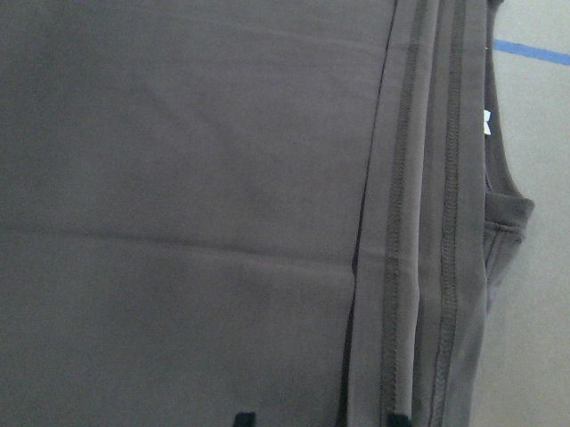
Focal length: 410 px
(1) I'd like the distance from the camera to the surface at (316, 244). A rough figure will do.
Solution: 22 centimetres.
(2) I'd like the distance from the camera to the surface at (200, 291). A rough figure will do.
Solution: 21 centimetres.
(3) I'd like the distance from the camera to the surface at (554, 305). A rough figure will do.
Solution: 21 centimetres.
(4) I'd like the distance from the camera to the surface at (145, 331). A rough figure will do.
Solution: 20 centimetres.
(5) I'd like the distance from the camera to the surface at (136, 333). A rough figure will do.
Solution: 20 centimetres.
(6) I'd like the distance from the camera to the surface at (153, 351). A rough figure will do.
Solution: 20 centimetres.
